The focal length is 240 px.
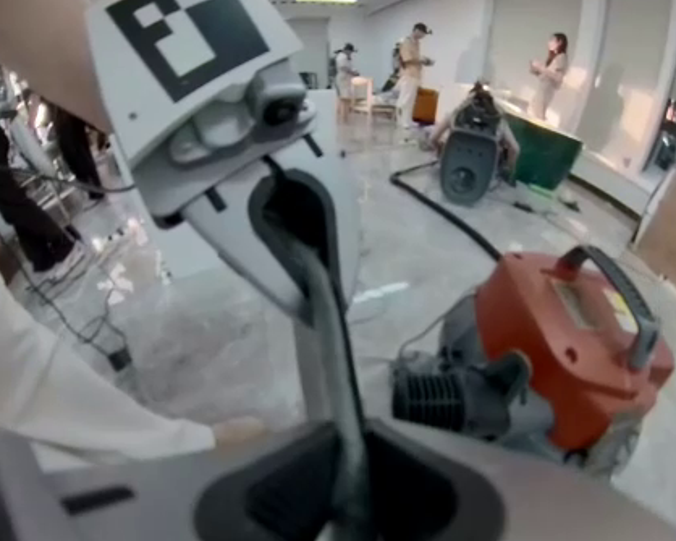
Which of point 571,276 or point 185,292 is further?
point 185,292

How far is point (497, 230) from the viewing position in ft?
3.699

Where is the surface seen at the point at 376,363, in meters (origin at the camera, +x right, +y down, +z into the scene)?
(0.103, 0.253, 0.625)

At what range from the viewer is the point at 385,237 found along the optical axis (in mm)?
1088

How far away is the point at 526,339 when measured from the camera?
0.158 meters

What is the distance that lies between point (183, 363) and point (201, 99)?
751mm

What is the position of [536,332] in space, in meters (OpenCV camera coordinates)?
(0.155, 0.045, 0.151)

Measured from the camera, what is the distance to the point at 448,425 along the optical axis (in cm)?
15.3

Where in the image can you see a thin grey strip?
[346,441]

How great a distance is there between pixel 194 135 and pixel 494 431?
0.268 m

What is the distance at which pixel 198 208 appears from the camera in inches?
4.44

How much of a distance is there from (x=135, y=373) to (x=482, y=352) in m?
0.896

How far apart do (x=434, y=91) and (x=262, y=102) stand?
5.144 meters

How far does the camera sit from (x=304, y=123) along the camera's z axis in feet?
0.426

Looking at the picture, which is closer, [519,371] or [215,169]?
[215,169]

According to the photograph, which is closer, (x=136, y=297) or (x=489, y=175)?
(x=136, y=297)

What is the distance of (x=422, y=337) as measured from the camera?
0.677 meters

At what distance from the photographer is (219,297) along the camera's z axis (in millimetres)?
818
